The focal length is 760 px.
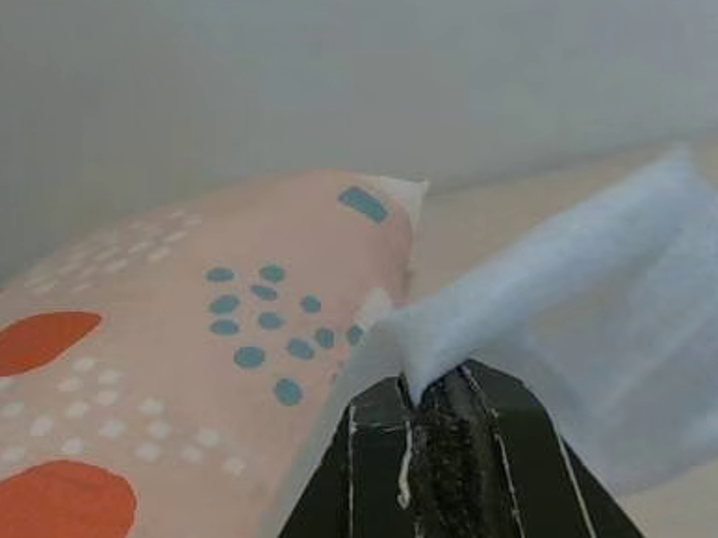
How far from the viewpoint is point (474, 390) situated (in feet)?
0.297

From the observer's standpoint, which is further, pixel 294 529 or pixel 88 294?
pixel 88 294

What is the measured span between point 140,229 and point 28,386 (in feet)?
0.590

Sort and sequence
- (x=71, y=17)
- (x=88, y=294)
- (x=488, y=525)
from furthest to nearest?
(x=71, y=17), (x=88, y=294), (x=488, y=525)

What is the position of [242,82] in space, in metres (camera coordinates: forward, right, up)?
(0.826, -0.126, 0.200)

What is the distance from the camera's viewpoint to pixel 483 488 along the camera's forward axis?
71 mm

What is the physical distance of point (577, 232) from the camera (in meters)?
0.104

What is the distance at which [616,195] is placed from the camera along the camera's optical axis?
10.5 centimetres

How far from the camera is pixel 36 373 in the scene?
29.9 cm

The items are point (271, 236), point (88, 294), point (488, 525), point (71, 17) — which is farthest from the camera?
point (71, 17)

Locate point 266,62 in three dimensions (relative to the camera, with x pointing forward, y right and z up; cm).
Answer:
(82.1, -9.9, 22.0)

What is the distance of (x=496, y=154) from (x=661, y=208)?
0.758 meters

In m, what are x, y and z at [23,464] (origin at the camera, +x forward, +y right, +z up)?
(0.256, -0.116, -0.068)

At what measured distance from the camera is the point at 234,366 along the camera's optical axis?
1.061ft

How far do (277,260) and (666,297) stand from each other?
0.318 m

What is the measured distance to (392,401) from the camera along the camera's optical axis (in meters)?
0.091

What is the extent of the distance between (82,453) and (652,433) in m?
0.211

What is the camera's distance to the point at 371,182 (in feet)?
1.882

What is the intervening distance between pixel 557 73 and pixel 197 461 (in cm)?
66.6

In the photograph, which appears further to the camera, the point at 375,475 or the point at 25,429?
the point at 25,429

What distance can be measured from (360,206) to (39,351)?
10.36 inches

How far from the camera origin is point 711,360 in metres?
0.122

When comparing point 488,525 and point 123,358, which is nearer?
point 488,525
